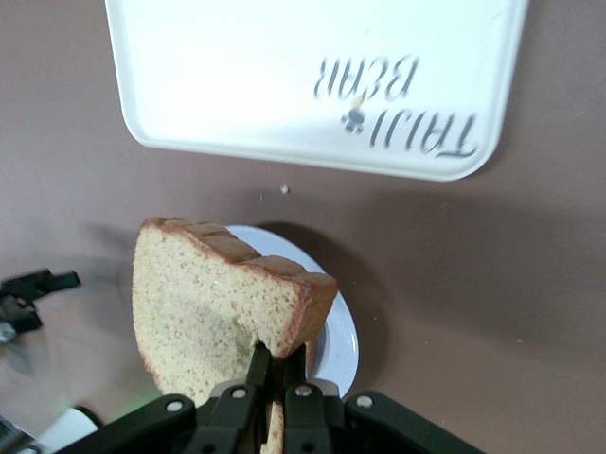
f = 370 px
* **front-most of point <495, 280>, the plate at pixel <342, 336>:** point <495, 280>
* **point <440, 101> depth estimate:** 26.2 cm
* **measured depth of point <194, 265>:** 17.2 cm
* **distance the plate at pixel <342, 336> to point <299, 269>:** 19.8 cm
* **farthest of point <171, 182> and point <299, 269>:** point <171, 182>
